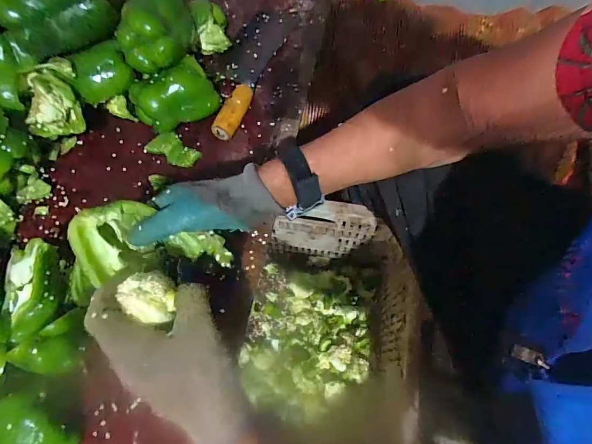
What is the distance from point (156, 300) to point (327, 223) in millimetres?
357

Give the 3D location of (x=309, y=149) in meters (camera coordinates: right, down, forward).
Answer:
(0.012, -0.065, 0.322)

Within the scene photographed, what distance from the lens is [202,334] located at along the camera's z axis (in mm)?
277

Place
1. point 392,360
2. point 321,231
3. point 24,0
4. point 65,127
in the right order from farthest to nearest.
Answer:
point 321,231 → point 392,360 → point 65,127 → point 24,0

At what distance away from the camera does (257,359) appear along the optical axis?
67.4 centimetres

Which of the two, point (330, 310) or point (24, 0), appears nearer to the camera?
point (24, 0)

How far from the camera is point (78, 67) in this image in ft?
1.48

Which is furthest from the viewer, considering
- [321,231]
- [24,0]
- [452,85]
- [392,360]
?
[321,231]

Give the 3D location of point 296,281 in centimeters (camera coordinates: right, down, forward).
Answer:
(0.1, 12.2, 72.6)

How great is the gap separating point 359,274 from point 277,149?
33.5 centimetres

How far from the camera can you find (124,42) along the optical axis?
43.9cm

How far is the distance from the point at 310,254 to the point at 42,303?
0.47 m

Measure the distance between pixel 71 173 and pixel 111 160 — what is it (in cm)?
5.3

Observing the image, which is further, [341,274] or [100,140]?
[341,274]

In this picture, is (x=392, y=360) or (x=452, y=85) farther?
(x=392, y=360)

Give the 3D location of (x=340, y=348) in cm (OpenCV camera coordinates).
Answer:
(8.1, 23.3, 65.0)

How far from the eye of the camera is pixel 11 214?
447 mm

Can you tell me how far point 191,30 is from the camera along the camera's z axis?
486mm

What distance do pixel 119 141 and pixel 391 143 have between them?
0.38m

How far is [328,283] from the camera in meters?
0.72

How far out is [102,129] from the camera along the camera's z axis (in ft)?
1.65

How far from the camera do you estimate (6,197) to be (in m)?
0.44

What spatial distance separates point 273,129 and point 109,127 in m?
0.23
